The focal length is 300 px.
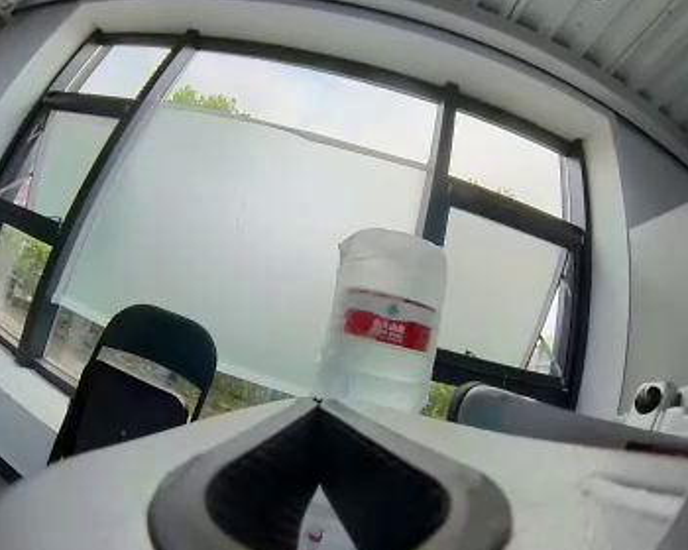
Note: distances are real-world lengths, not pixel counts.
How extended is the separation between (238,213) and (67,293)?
984 mm

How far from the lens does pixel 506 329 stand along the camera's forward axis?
52.95 inches

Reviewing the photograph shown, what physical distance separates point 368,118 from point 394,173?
1.179 feet

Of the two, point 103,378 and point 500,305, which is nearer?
point 103,378

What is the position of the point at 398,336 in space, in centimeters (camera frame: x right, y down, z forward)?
(10.6, 12.2, 57.6)

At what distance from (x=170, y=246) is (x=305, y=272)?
64.4cm

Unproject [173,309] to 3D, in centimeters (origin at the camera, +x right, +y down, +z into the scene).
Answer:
(-73.9, 16.2, 117.2)

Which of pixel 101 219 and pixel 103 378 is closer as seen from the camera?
pixel 103 378

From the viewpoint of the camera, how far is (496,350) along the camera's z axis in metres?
1.326

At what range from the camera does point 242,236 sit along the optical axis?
1256 millimetres

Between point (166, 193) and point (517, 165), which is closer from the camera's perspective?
point (166, 193)

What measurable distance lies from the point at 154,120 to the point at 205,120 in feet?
1.056

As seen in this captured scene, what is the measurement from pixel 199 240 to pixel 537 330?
1688mm

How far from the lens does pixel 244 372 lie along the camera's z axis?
1161 mm

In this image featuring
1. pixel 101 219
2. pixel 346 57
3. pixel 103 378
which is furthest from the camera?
pixel 346 57

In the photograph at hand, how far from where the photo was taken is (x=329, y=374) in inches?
23.68

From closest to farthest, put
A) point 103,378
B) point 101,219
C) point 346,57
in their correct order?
point 103,378 < point 101,219 < point 346,57

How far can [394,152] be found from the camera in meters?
1.415

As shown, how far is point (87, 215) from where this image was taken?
114.1 cm

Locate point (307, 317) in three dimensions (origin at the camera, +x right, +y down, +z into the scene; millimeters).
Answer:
(-150, 178, 1224)

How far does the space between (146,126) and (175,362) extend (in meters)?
1.319

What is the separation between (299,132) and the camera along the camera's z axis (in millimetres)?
1381

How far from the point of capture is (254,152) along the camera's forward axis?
4.370 feet
